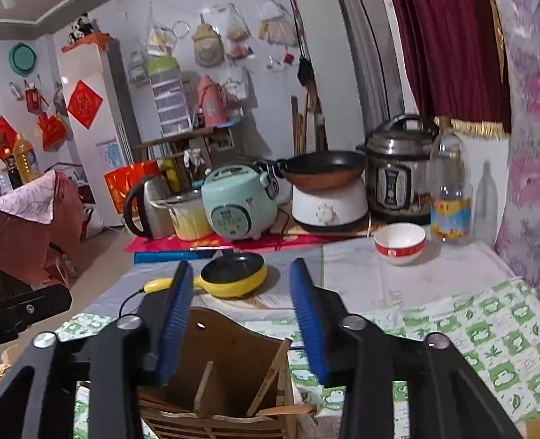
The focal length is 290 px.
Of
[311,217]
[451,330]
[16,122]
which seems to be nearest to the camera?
[451,330]

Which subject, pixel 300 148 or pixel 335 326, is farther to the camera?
pixel 300 148

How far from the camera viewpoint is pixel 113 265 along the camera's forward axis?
183.9 cm

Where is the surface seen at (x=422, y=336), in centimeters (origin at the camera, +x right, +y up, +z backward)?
(23.3, -17.9, -36.8)

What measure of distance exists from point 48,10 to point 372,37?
282.0 centimetres

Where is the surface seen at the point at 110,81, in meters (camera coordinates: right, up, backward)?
(-1.313, 1.131, -1.930)

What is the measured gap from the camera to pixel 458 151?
1.799 ft

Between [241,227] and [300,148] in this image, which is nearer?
[241,227]

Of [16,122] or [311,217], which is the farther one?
[16,122]

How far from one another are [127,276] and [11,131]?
7.726ft

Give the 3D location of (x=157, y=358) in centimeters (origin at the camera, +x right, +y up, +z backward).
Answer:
(-2.8, -3.7, -6.5)

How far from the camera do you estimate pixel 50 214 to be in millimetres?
1411

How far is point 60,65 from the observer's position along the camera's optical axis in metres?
1.787

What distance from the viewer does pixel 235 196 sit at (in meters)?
0.792

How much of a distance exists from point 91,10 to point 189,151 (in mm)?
1883

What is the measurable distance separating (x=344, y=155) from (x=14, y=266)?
1724 millimetres

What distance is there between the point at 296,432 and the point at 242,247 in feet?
2.050

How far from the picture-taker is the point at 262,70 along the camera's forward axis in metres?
2.073

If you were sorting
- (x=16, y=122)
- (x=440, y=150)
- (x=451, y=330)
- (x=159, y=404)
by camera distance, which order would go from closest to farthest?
(x=159, y=404) → (x=451, y=330) → (x=440, y=150) → (x=16, y=122)

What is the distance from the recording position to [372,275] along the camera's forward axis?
587mm

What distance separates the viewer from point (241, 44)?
1.982 metres

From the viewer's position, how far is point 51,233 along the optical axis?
1494mm

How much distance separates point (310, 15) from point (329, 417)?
221.3 centimetres
